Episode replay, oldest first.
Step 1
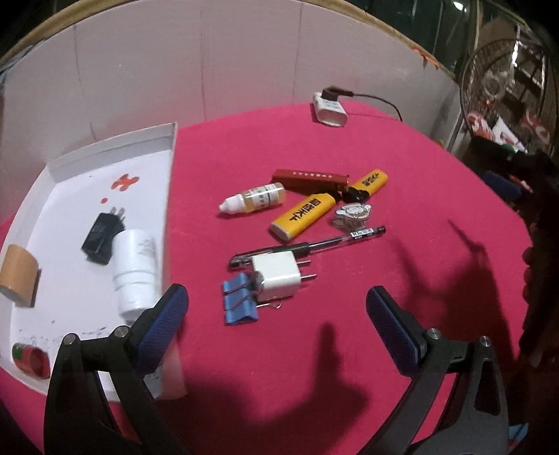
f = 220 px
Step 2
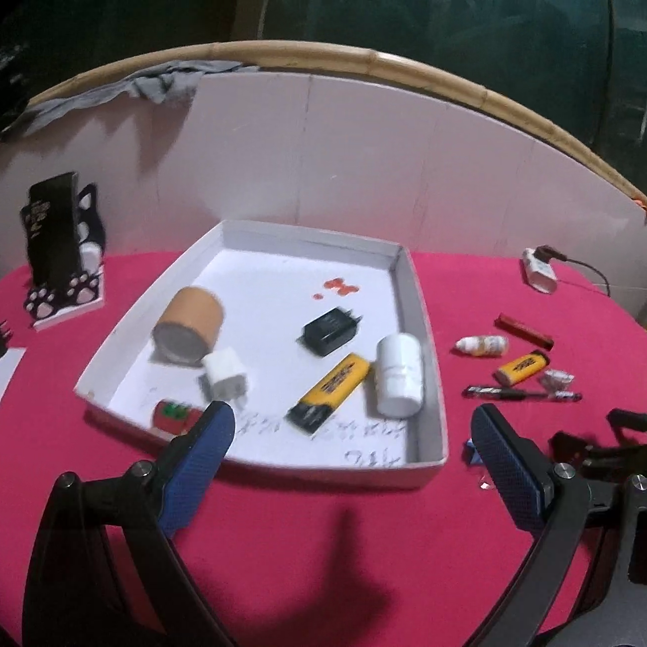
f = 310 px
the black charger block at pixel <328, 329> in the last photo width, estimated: 3.2 cm
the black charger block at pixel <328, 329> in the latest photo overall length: 5.1 cm
